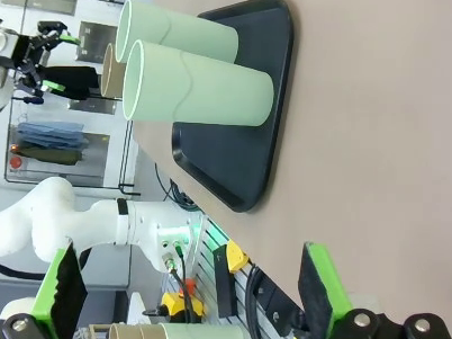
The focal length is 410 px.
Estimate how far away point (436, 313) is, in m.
0.222
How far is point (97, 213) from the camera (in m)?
0.939
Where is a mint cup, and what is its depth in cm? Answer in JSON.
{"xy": [146, 23], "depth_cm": 48.9}
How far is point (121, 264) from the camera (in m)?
4.888
